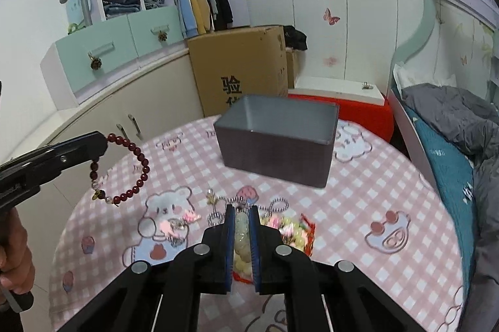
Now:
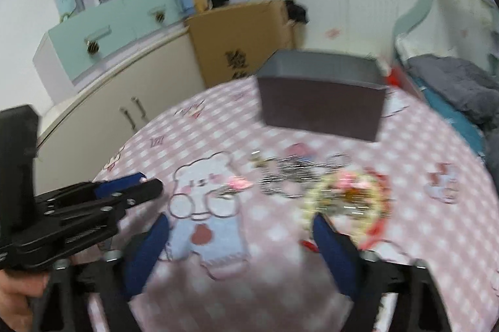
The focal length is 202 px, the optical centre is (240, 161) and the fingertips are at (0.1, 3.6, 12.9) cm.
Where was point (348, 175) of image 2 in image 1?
[278, 221]
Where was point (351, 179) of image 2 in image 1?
[281, 225]
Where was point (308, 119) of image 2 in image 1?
[259, 165]
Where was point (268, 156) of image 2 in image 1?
[220, 196]
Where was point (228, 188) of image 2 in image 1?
[181, 220]
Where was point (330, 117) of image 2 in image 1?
[278, 165]
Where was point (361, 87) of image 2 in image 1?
[307, 141]
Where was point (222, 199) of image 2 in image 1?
[176, 227]
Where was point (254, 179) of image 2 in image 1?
[204, 214]
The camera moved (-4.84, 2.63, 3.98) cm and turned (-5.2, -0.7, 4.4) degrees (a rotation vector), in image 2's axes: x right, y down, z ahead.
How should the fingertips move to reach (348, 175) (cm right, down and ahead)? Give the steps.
Match in image 1: (278, 221)
Lens distortion: too large to triangulate
Depth by eye ≈ 15.1 cm
Right of the camera ≈ 9.0 cm
Down from the camera ≈ 1.2 cm
From the fingertips = (right, down, depth) − fingertips = (9.0, 1.2, 15.1) − (0.1, 3.6, 12.9) = (8.9, -2.4, 2.2) cm
Is that point where the fingertips would close? no
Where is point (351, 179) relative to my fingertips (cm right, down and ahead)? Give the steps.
Match in image 1: (281, 225)
Lens distortion: too large to triangulate
Depth by eye ≈ 14.6 cm
Right of the camera ≈ 9.1 cm
Down from the camera ≈ 1.5 cm
From the fingertips = (right, down, depth) − fingertips = (9.1, 1.5, 14.6) − (0.1, 3.6, 12.9) = (9.0, -2.1, 1.7) cm
Is that point where the fingertips would close? no
